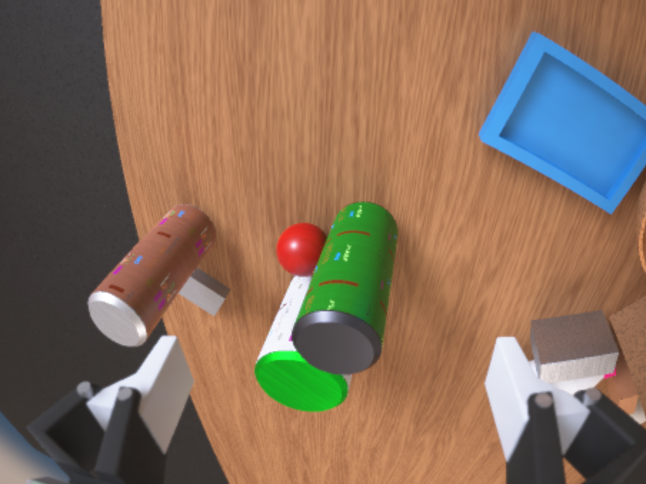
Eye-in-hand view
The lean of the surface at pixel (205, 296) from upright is 89 degrees.
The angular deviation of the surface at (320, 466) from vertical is 90 degrees.
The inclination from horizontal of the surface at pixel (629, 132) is 0 degrees.
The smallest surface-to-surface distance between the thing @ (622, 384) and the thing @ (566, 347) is 4 cm.
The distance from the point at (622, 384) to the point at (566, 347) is 10 cm.
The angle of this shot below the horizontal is 54 degrees.
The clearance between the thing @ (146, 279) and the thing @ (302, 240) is 7 cm.
